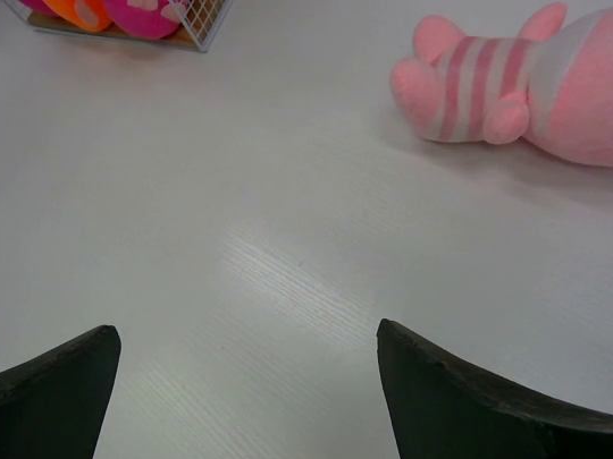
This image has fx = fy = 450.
Q1. From the tips of the fingers, how far forward along the approach axis is the toy at (152,19)?
A. 406 mm
B. 209 mm
C. 108 mm
A1. A.

Q2. Side offset from my fingertips to the toy at (152,19)?
A. left 103 mm
B. right 103 mm
A2. A.

